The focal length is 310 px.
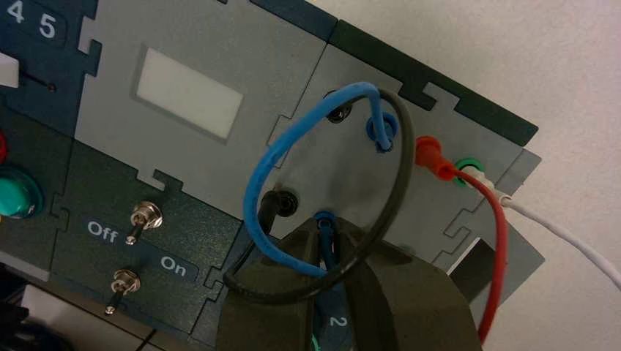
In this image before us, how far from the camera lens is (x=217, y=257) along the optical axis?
0.181m

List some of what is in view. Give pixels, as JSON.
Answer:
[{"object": "black wire", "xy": [399, 183]}, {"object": "white wire", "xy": [564, 234]}, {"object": "blue wire", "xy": [264, 168]}, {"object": "red wire", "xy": [498, 242]}]

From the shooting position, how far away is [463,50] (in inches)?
8.06

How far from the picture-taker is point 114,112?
0.514 ft

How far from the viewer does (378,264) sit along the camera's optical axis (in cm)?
8.9

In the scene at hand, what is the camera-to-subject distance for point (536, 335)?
0.891ft

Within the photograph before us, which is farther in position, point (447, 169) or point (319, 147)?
point (319, 147)

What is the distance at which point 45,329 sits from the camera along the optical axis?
0.456 m

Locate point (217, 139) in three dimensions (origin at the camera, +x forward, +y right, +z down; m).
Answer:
(0.156, -0.046, -0.017)

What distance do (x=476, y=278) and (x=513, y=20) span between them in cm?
16.1

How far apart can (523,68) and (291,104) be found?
166mm

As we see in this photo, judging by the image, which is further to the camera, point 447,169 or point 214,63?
point 214,63

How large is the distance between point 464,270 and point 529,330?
17.0cm

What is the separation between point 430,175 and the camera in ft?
0.489

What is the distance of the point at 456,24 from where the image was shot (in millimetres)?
199

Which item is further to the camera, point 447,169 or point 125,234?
point 125,234

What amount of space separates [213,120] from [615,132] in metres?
0.264

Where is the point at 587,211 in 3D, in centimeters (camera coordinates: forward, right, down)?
(23.3, 21.1, 2.9)
